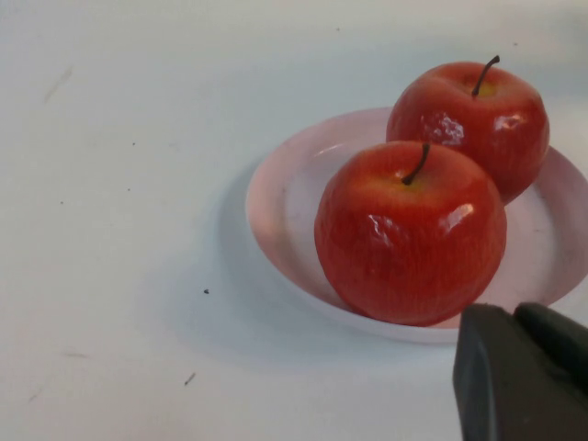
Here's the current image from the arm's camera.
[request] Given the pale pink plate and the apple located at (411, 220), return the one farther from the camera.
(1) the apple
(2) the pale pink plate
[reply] (2) the pale pink plate
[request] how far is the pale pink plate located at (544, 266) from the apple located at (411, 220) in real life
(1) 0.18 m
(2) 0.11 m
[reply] (2) 0.11 m
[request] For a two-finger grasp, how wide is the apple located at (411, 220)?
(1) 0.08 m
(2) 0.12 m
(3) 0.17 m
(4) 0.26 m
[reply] (1) 0.08 m
